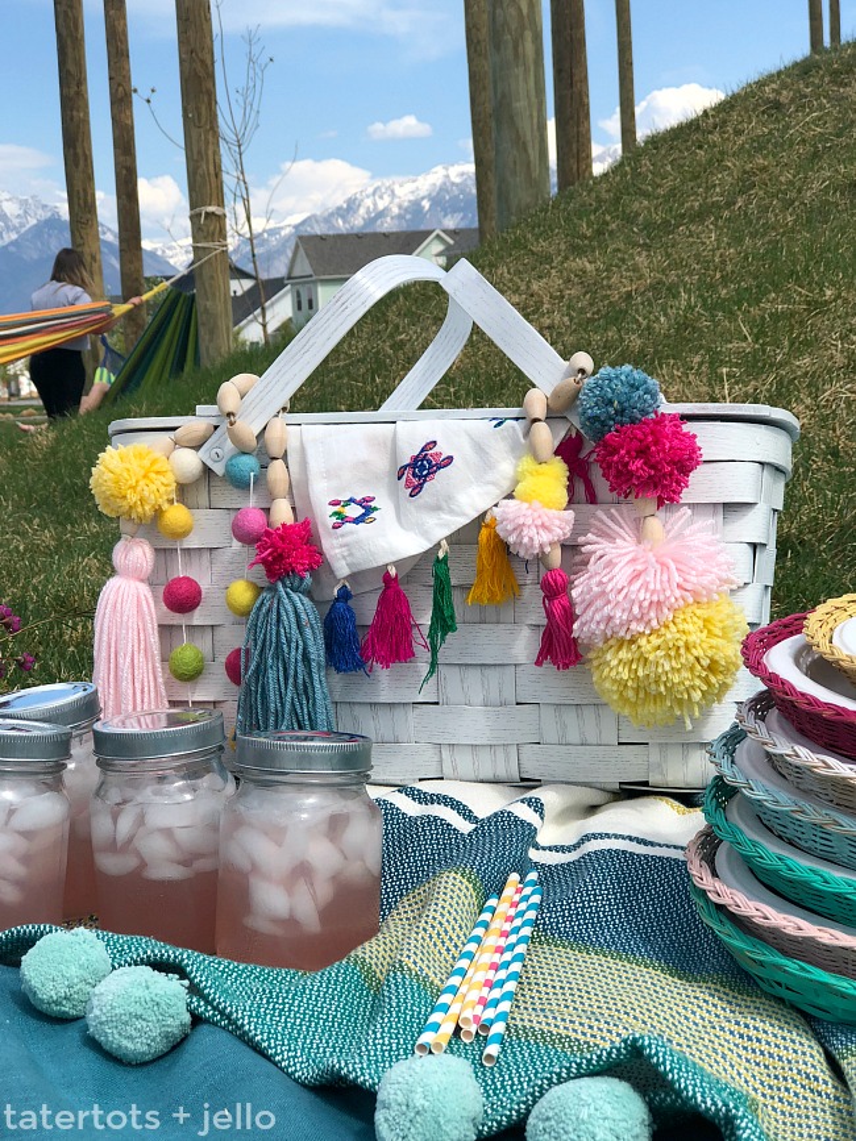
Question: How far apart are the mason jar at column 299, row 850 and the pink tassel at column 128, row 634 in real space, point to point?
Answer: 0.269 m

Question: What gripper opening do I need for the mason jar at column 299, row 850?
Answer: 0.090 m

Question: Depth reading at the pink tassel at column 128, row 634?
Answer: 1.106 m

